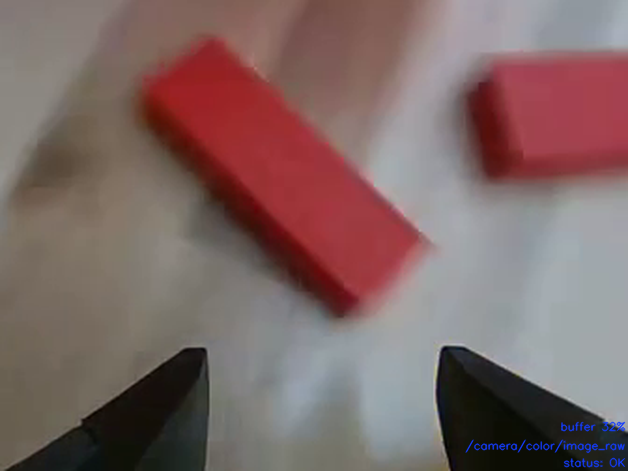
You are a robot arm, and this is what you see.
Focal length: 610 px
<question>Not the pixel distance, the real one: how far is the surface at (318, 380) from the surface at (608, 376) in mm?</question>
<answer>77</answer>
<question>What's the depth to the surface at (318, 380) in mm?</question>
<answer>147</answer>
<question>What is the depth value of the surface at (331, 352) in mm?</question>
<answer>150</answer>
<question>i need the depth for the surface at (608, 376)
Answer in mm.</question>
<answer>163</answer>
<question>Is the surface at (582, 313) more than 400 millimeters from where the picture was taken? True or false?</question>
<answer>False</answer>
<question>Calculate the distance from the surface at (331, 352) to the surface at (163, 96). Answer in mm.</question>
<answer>74</answer>
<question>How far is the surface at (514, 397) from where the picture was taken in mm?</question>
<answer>85</answer>
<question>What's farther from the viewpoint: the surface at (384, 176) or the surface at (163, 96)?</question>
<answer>surface at (384, 176)</answer>
